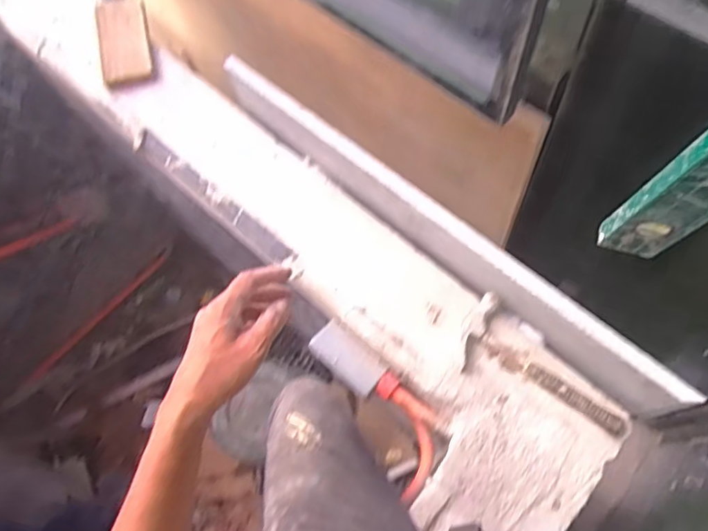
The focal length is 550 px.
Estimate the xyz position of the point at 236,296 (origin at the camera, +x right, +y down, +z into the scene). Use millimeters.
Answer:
(-110, 29, 529)

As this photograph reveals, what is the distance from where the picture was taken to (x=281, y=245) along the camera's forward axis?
839mm

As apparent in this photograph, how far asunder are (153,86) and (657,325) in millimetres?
1312

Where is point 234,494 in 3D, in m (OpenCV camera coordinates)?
(-0.372, 0.713, 1.748)

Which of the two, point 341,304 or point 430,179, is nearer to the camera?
point 341,304

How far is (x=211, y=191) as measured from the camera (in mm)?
876

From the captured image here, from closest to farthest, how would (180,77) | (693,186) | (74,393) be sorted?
1. (693,186)
2. (180,77)
3. (74,393)

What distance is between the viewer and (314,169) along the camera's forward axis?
89.2cm

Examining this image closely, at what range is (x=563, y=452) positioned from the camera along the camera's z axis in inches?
26.65

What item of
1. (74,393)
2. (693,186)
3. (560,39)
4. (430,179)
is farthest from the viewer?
(74,393)

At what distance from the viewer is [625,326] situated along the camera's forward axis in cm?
144.2

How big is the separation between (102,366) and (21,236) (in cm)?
66.2

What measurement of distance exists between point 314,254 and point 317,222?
0.178ft

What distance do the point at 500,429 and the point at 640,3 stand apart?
2.535 feet

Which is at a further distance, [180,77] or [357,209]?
[180,77]

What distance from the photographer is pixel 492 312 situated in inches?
29.11

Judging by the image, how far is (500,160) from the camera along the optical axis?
900 millimetres

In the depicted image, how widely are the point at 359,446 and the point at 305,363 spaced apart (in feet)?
3.711

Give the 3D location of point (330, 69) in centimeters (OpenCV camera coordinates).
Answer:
(-4.5, -37.7, 106.5)

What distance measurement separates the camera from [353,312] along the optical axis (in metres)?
0.774

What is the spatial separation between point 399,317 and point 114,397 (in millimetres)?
1528

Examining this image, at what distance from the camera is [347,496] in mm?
633

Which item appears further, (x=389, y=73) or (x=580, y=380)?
(x=389, y=73)
